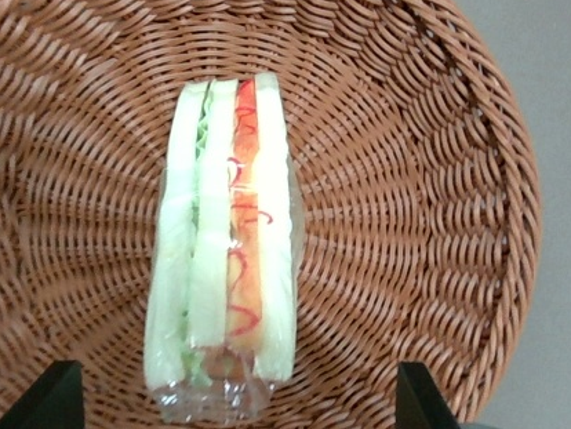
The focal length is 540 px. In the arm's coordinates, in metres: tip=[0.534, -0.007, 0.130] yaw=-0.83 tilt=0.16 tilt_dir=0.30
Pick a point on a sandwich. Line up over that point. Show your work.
Sandwich: pixel (225, 226)
Where the gripper would land: (244, 357)
Gap right in the picture ≈ -0.005 m
Gap up in the picture ≈ 0.042 m
Picture right, in the arm's axes = (cos(yaw), sin(yaw)) = (cos(-0.83), sin(-0.83)) = (0.675, -0.738)
Picture up, in the arm's axes = (-sin(yaw), cos(yaw)) = (0.738, 0.675)
Move = gap right · picture right + gap up · picture up = -0.005 · (0.675, -0.738) + 0.042 · (0.738, 0.675) = (0.028, 0.032) m
Goal = tip + move = (0.534, -0.007) + (0.028, 0.032) = (0.562, 0.025) m
Length of the move = √(0.028² + 0.032²) = 0.043 m
Lined up before the move (within 0.02 m)? 0.043 ≥ 0.02, so no
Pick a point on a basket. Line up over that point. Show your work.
Basket: pixel (4, 206)
Where the gripper would land: (244, 357)
Gap right in the picture ≈ -0.122 m
Gap up in the picture ≈ 0.048 m
Picture right, in the arm's axes = (cos(yaw), sin(yaw)) = (cos(-0.83), sin(-0.83)) = (0.675, -0.738)
Picture up, in the arm's axes = (-sin(yaw), cos(yaw)) = (0.738, 0.675)
Move = gap right · picture right + gap up · picture up = -0.122 · (0.675, -0.738) + 0.048 · (0.738, 0.675) = (-0.047, 0.122) m
Goal = tip + move = (0.534, -0.007) + (-0.047, 0.122) = (0.487, 0.115) m
Length of the move = √((-0.047)² + 0.122²) = 0.131 m
Lined up before the move (within 0.02 m)? 0.131 ≥ 0.02, so no
